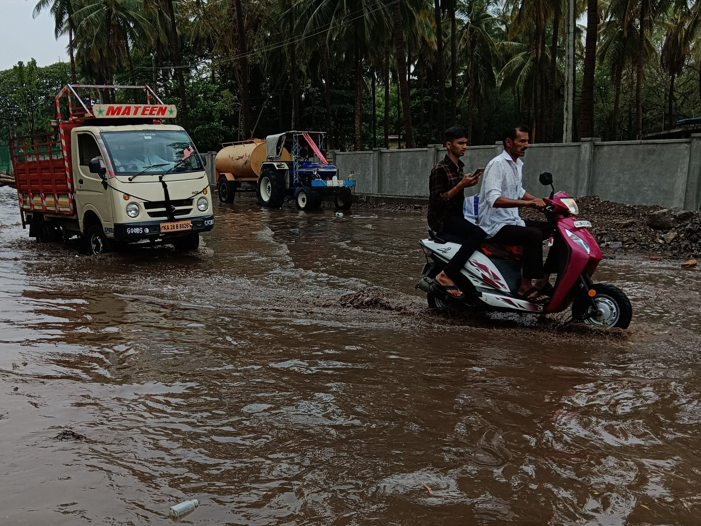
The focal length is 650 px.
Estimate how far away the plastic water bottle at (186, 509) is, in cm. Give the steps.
Edge pixels: (169, 514), (199, 502)
Physical size: about 15.3 cm
Size in pixels = sqrt((199 - 169)^2 + (514 - 502)^2) = 32 px
Depth = focal length * physical size / size in pixels = 650 * 15.3 / 32 = 310.8 cm
